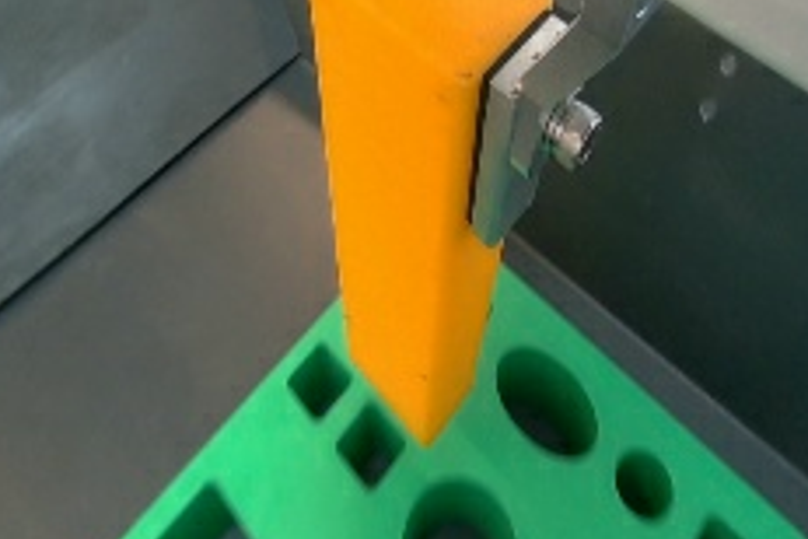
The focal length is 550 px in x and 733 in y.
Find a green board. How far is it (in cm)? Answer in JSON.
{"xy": [564, 530], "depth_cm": 24.7}
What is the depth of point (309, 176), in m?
0.43
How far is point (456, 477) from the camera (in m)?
0.26
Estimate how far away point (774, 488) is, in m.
0.30
